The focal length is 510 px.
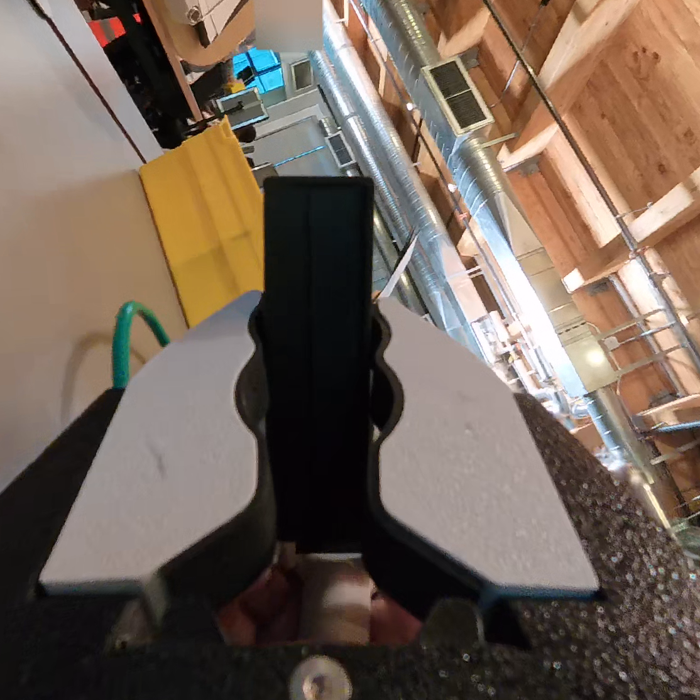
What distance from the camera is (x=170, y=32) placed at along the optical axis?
37.4 centimetres

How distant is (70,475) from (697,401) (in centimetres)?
433.2

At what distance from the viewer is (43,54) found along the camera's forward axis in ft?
1.054

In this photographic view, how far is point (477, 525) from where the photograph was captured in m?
0.071

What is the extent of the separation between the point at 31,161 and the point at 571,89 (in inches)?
170.55

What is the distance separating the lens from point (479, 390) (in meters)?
0.094

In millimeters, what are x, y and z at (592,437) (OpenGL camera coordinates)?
(1961, -716, -4276)

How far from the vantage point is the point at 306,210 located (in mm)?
105

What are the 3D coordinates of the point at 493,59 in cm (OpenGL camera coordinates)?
(127.9, 263.3, -462.6)

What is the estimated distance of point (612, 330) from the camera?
13.471ft

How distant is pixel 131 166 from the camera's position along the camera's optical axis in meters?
0.474

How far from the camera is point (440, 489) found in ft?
0.247

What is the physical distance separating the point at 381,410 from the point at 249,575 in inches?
1.62

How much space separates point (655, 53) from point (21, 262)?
12.993 feet

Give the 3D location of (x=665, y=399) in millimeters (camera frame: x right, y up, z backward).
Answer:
(2544, -405, -4284)

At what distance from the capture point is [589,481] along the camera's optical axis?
0.078m
